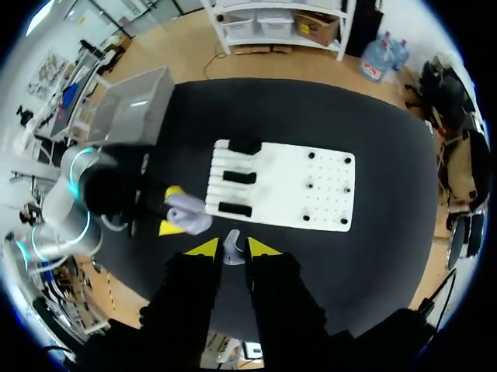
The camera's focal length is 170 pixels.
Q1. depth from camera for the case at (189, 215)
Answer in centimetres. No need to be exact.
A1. It's roughly 18 cm from the lens.

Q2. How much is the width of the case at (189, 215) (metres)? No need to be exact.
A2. Just about 0.06 m.

